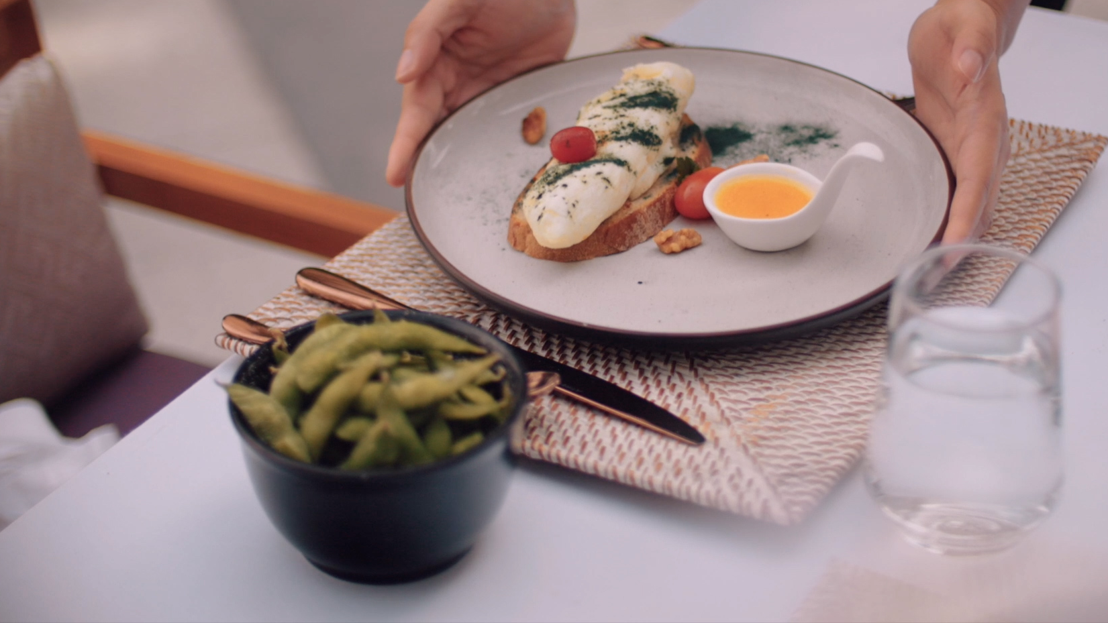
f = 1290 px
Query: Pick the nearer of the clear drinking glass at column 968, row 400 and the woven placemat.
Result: the clear drinking glass
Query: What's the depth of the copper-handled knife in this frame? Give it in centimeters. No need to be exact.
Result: 61 cm
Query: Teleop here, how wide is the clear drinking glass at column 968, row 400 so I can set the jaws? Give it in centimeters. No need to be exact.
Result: 7 cm
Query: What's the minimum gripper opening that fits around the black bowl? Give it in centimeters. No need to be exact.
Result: 10 cm
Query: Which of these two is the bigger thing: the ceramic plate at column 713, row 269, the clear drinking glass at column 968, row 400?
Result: the ceramic plate
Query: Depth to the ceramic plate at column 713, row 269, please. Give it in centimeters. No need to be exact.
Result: 68 cm
